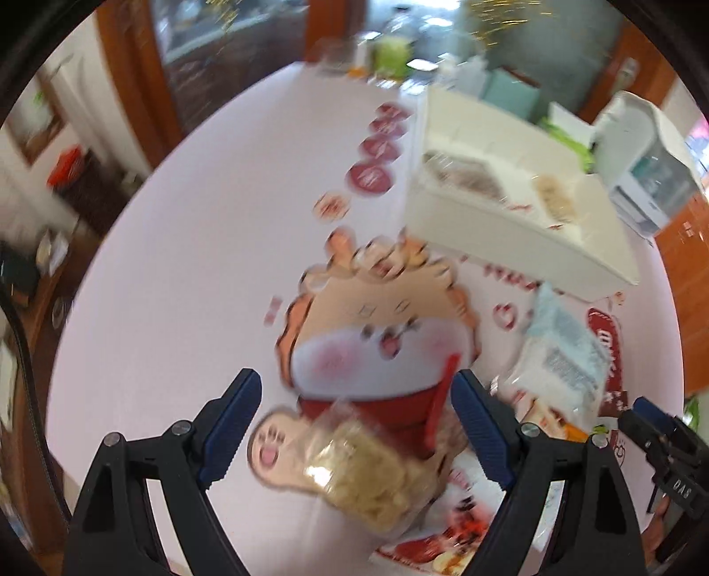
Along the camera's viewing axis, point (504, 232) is 21.3 cm out.
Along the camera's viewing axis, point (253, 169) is 29.4 cm out.
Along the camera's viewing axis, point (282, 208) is 27.2 cm out.
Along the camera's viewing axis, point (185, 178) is 28.4 cm out.
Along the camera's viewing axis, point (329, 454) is 16.2 cm out.
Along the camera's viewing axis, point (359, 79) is 43.5 cm out.
